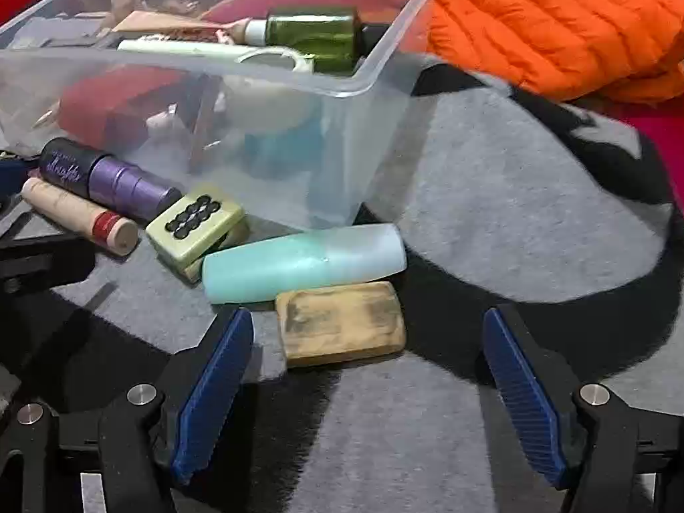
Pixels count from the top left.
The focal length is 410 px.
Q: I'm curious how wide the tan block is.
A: 26 millimetres
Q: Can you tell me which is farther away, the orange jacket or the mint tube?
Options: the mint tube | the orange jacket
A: the orange jacket
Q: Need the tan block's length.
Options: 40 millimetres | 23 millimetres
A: 40 millimetres
